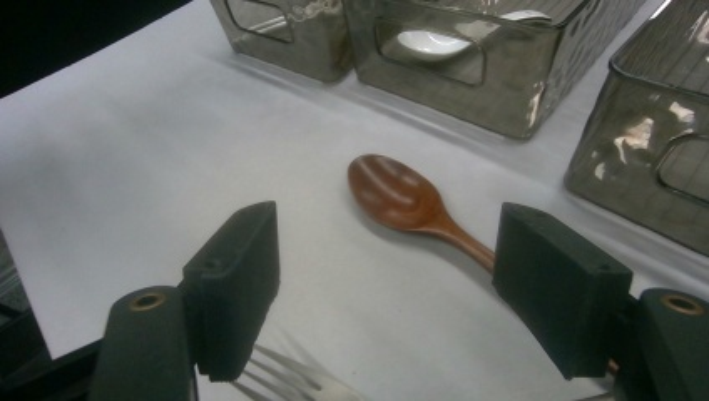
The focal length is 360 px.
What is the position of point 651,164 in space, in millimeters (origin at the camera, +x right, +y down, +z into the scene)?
(130, -16, 157)

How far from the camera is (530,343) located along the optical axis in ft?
0.528

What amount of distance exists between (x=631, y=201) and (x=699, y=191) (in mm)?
27

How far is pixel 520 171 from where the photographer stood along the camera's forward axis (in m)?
0.220

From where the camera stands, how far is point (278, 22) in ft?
0.967

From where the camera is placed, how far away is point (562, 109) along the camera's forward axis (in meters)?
0.246

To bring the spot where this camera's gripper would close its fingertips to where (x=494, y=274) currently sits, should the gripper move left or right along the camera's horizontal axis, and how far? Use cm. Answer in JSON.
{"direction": "right", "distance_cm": 3.1}

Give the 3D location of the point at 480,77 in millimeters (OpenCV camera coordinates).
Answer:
(76, -74, 217)

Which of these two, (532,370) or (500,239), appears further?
(532,370)

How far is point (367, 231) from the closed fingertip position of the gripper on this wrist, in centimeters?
10.1

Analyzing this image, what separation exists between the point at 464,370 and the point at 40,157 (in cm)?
38.0

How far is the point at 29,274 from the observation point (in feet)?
0.784

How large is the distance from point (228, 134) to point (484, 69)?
197 mm

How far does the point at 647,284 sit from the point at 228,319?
0.622 ft

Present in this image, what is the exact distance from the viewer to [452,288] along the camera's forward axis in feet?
0.599

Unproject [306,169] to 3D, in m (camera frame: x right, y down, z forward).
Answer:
(-0.033, -0.022, 0.253)

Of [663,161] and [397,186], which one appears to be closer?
[663,161]

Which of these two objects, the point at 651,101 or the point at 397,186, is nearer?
the point at 651,101

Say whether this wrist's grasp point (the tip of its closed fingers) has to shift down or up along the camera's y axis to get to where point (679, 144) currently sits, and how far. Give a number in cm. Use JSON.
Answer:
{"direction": "up", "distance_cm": 2.9}

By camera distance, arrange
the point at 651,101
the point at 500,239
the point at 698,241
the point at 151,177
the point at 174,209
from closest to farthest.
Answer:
1. the point at 500,239
2. the point at 651,101
3. the point at 698,241
4. the point at 174,209
5. the point at 151,177

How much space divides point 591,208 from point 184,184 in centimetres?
26.3

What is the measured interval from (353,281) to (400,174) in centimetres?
6.6

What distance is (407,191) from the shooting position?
0.203m

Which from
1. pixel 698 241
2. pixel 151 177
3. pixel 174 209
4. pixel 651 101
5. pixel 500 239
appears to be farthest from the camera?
pixel 151 177

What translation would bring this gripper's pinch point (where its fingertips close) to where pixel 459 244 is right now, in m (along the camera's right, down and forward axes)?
(0.045, 0.016, 0.073)

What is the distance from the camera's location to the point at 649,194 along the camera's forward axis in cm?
16.7

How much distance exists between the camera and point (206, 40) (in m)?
0.405
